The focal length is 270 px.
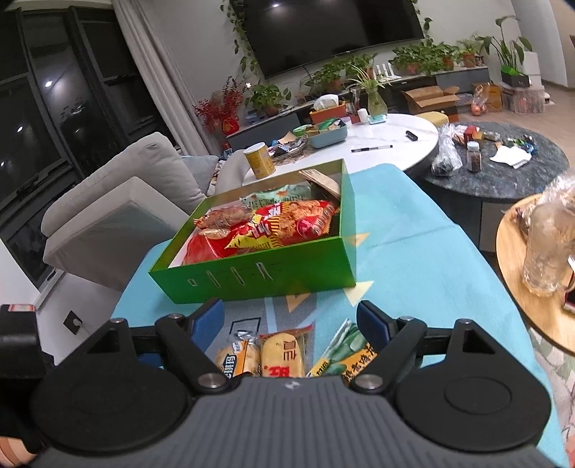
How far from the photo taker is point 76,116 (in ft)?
3.926

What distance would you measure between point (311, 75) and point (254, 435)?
8.535 feet

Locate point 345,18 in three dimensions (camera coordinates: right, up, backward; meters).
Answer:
(0.487, 1.962, -1.739)

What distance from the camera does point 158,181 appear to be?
1.963ft

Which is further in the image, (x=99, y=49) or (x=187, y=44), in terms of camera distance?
(x=187, y=44)

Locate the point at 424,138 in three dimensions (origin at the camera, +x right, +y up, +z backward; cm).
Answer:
(44.0, 33.0, -75.6)

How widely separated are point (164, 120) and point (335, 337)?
94.54 inches

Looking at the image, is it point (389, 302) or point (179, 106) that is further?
point (179, 106)

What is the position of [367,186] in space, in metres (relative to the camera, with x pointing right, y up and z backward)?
(0.132, 0.090, -0.442)

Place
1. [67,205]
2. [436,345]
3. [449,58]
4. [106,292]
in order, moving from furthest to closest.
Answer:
[449,58], [106,292], [67,205], [436,345]

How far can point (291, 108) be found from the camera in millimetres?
2193

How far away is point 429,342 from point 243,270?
239mm

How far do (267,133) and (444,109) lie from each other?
5.137 ft

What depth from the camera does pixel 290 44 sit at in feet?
6.336

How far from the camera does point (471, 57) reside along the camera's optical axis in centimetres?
166.7

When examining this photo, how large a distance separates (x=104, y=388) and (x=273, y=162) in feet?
3.457

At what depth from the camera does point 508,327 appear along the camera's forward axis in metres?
0.167

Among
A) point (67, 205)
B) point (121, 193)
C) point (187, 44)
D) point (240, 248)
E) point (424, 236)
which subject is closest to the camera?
point (424, 236)

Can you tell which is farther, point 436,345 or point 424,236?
point 424,236

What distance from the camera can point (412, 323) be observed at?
0.088 m

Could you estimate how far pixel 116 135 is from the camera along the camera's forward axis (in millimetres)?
1563

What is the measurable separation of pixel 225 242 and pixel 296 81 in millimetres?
2332

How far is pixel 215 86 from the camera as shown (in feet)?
7.191
